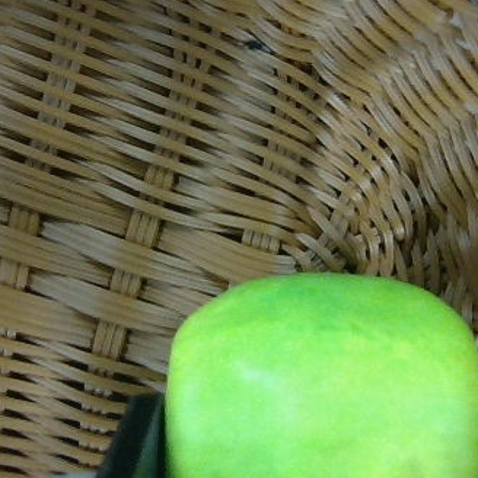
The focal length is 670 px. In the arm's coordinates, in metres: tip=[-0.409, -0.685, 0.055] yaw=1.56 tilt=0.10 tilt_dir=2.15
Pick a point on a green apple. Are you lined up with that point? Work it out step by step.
Green apple: at (330, 397)
Spot straight below the gripper: (321, 426)
Offset right in the image: about -0.002 m
Offset up in the image: about 0.016 m
Image right, in the arm's axes = (cos(yaw), sin(yaw)) = (cos(1.56), sin(1.56)) = (0.011, 1.000)
Image up, in the arm's axes = (-sin(yaw), cos(yaw)) = (-1.000, 0.011)
Move = offset right * image right + offset up * image up = -0.002 * (0.011, 1.000) + 0.016 * (-1.000, 0.011) = (-0.016, -0.002) m
New position = tip + move = (-0.409, -0.685) + (-0.016, -0.002) = (-0.425, -0.687) m
Length of the move = sqrt((-0.016)^2 + (-0.002)^2) = 0.016 m
Lined up (within 0.02 m)? 0.016 < 0.02, so yes
